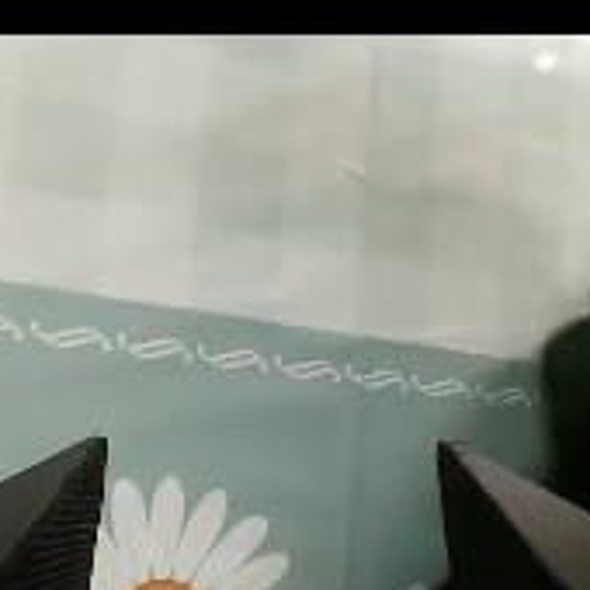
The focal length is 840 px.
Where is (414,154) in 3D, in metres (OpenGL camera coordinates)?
(0.057, 0.066, -0.399)

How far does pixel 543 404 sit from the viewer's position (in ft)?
1.34

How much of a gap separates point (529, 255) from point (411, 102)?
9.5 centimetres

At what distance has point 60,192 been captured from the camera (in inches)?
13.22

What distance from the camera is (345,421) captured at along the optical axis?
1.205 feet

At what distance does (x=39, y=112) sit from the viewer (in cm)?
33.7

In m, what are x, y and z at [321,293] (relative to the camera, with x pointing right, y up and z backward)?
(0.012, 0.001, -0.372)

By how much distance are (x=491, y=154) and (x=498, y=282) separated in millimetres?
64

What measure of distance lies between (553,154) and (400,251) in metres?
0.10

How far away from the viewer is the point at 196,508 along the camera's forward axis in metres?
0.34

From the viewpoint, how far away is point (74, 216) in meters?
0.34

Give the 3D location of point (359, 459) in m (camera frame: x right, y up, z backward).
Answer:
(0.028, -0.073, -0.367)

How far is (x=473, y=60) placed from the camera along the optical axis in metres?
0.42

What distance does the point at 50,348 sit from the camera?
1.069 feet

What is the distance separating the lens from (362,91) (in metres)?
0.39

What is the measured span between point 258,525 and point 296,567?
0.082ft

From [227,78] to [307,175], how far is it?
5.5 centimetres
